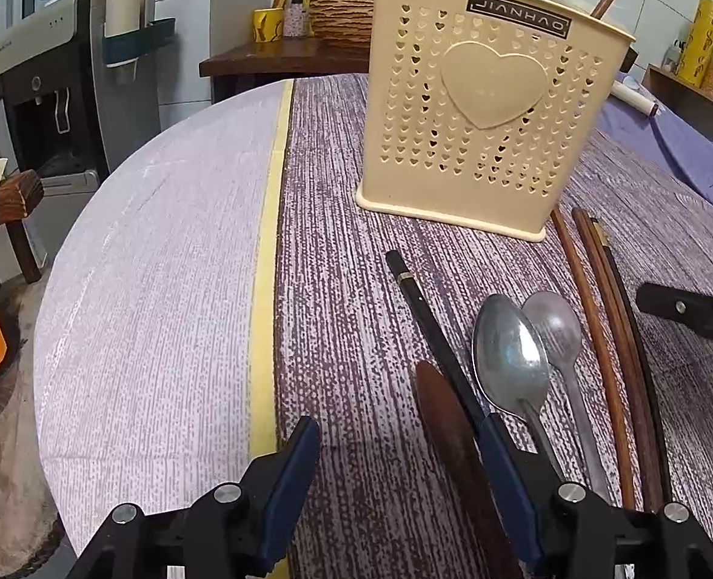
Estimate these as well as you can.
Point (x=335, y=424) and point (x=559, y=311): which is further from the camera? point (x=559, y=311)
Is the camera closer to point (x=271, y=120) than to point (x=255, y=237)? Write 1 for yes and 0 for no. 0
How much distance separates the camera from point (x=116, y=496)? 10.6 cm
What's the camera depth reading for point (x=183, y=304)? 17.6 cm
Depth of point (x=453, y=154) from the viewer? 20.4 cm
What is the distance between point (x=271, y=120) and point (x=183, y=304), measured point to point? 24.7 cm
